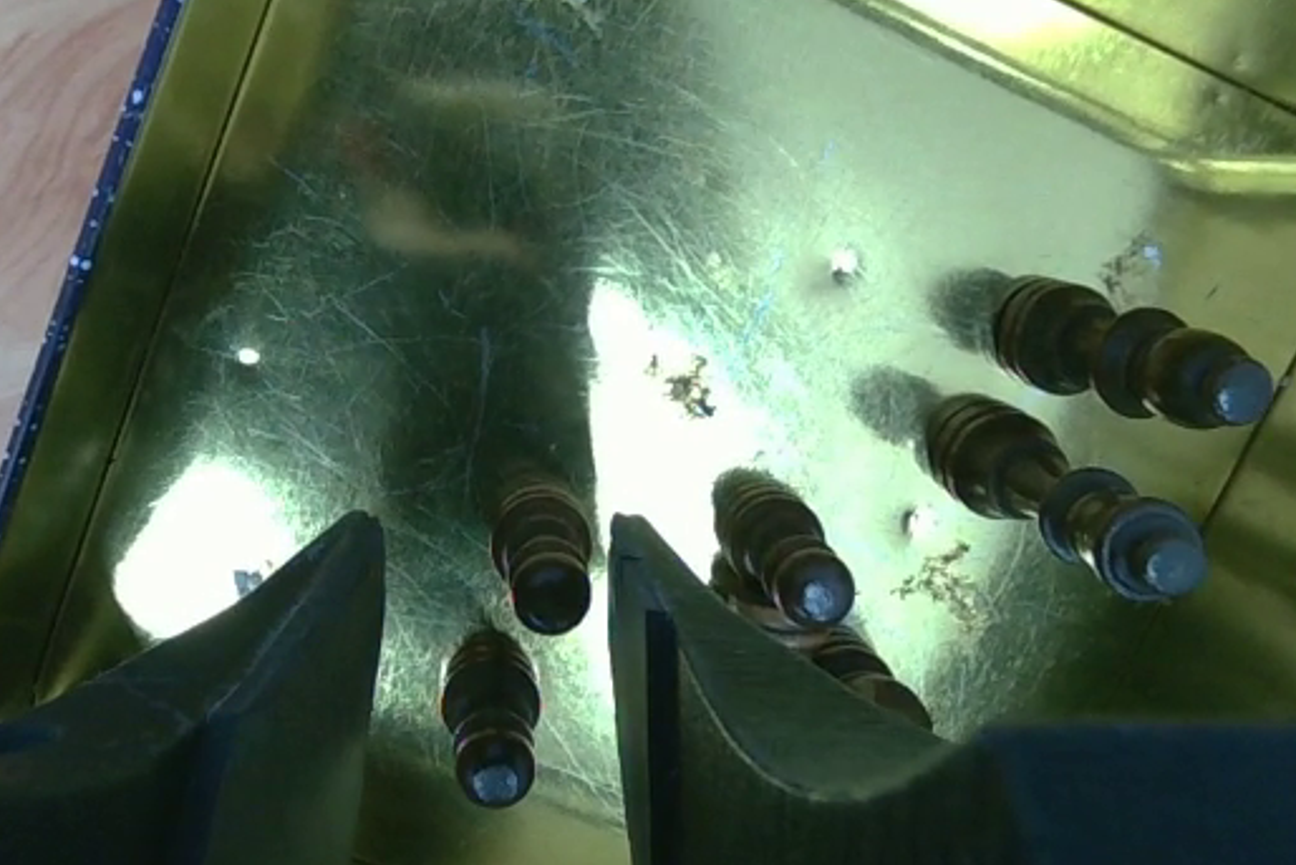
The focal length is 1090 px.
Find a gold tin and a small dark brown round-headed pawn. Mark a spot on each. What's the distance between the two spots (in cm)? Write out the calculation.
Gold tin: pixel (631, 74), depth ≈ 16.0 cm
Small dark brown round-headed pawn: pixel (490, 689), depth ≈ 16.4 cm
Difference across the image ≈ 9.4 cm
Depth difference = 16.4 − 16.0 = 0.4 cm
Straight-line distance = √(difference across the image² + depth difference²) = √(9.4² + 0.4²) = 9.4 cm
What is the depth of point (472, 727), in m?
0.156
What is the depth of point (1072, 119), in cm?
16.6
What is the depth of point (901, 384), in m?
0.174
